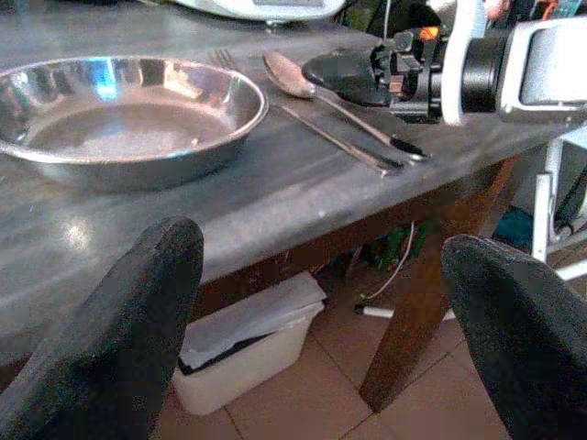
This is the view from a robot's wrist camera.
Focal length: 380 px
Along the camera's viewing axis, pixel <385, 375> is 76.0 cm out.
Pixel <403, 149> has a depth from the camera of 26.2 cm.
The real-world distance between pixel <298, 198> and pixel <432, 392> is approximately 88.9 cm.
Of the pair pixel <298, 198> and pixel <195, 422>, the one farther out is pixel <195, 422>.
